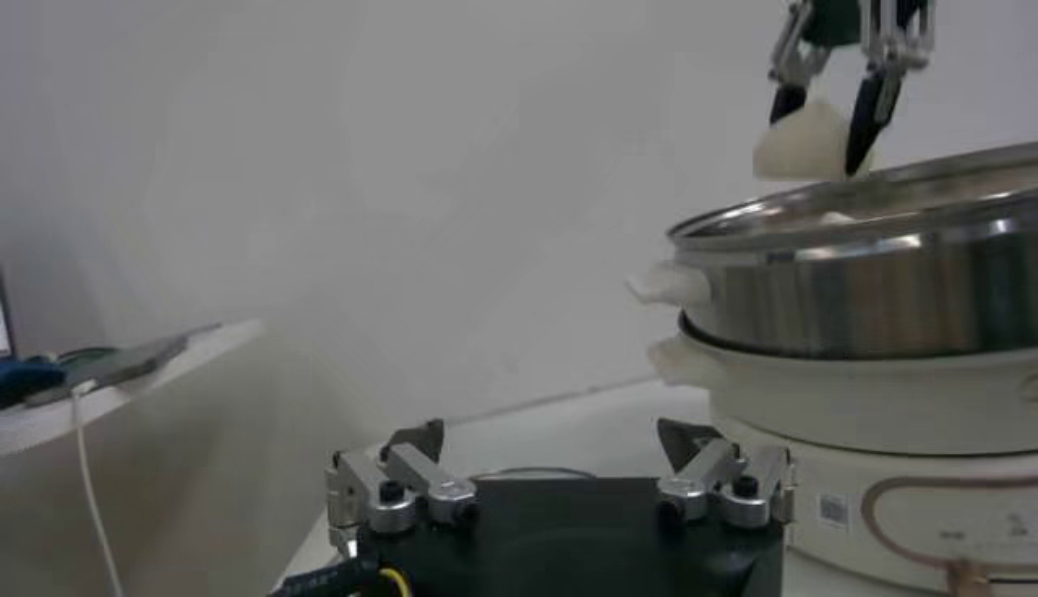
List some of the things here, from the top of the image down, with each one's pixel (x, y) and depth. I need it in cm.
1. white electric steamer pot: [879, 328]; 27.1 cm
2. gray laptop: [7, 344]; 64.8 cm
3. blue object: [18, 380]; 41.7 cm

